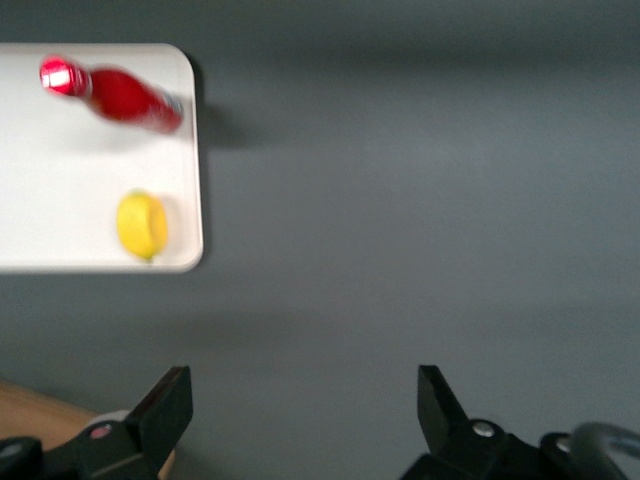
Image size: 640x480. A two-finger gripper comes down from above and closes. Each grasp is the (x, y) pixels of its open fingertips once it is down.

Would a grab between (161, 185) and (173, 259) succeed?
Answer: No

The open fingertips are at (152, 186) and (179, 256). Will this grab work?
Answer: No

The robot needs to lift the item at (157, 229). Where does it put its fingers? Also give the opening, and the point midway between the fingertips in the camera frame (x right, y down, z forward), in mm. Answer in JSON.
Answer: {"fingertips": [[130, 190], [164, 257]], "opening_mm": 90, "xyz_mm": [-214, -20, 464]}

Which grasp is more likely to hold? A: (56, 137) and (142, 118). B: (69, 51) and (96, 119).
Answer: B

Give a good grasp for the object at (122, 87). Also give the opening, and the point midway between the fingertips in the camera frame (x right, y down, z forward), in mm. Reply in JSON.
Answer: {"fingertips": [[86, 120], [104, 60]], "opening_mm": 51, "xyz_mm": [-189, -124, 314]}

